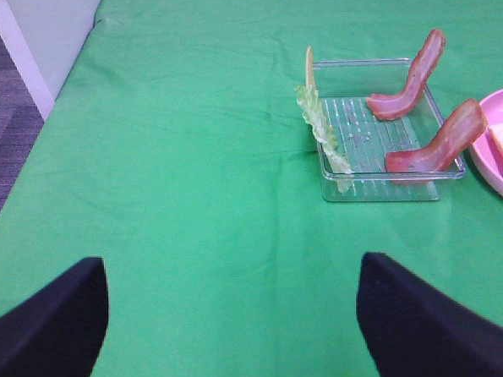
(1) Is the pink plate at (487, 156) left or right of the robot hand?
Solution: Right.
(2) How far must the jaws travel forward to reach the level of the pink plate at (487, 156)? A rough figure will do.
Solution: Approximately 0.32 meters.
